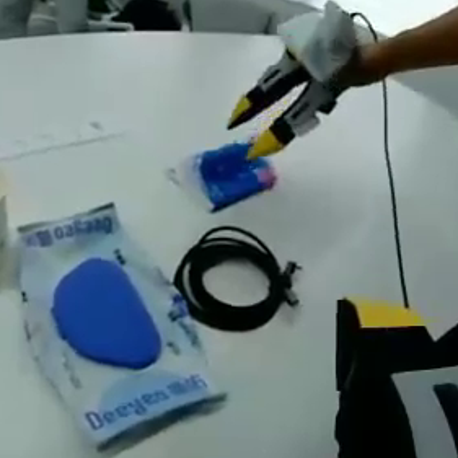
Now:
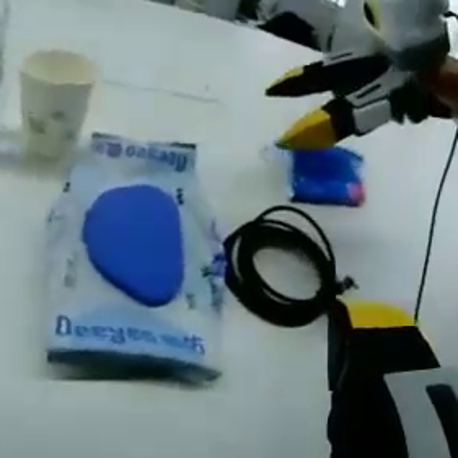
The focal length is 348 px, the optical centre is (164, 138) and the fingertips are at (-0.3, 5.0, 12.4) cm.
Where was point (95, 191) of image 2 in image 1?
[49, 287]
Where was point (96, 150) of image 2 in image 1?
[29, 244]
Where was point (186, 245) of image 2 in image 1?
[145, 299]
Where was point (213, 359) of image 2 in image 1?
[215, 386]
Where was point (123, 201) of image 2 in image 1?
[76, 285]
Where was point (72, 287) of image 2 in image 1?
[81, 385]
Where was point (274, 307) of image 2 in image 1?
[240, 317]
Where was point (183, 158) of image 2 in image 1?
[107, 221]
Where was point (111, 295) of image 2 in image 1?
[112, 374]
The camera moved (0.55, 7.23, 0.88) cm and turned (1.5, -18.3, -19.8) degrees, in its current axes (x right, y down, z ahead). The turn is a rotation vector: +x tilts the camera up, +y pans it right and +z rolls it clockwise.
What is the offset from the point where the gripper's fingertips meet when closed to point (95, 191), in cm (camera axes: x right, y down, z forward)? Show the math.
Match in image 1: (49, 287)
Lens distortion: too large to triangulate
Depth by eye ≈ 32.1 cm
Right of the camera ≈ -6.5 cm
Down from the camera ≈ 5.0 cm
From the fingertips = (right, down, depth) - fingertips = (-6.5, 5.0, 32.1) - (-0.3, 5.0, 12.4) = (-6.2, 0.0, 19.7) cm
Would closing now pinch that exact spot? no
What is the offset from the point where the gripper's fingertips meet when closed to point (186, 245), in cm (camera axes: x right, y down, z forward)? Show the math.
Match in image 1: (145, 299)
Lens distortion: too large to triangulate
Depth by eye ≈ 29.6 cm
Right of the camera ≈ 1.9 cm
Down from the camera ≈ 9.4 cm
From the fingertips = (right, down, depth) - fingertips = (1.9, 9.4, 29.6) - (-0.3, 5.0, 12.4) = (2.2, 4.4, 17.2) cm
Would closing now pinch that exact spot? no
